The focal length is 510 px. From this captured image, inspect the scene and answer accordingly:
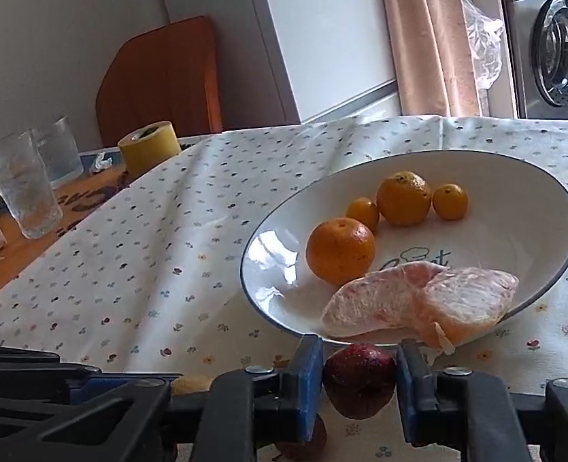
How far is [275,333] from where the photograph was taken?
0.308 m

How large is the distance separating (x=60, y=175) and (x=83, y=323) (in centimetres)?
46.2

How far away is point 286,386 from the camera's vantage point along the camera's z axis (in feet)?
0.327

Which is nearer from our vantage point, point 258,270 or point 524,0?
point 258,270

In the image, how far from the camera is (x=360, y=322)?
264 mm

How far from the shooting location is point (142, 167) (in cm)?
65.0

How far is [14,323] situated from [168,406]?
39.6cm

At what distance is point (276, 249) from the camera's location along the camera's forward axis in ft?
1.116

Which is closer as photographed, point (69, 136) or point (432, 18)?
point (69, 136)

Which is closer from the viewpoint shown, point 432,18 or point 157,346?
point 157,346

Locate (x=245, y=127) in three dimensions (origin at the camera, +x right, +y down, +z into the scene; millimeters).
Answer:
(-104, -266, 1300)

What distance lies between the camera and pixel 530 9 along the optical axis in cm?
147.5

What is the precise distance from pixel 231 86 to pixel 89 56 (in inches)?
18.33

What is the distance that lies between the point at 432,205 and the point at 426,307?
0.160 metres

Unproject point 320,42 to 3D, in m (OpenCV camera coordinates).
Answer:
(0.074, -0.435, 1.117)

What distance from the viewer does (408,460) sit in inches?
7.98

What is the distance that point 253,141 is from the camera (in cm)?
63.7
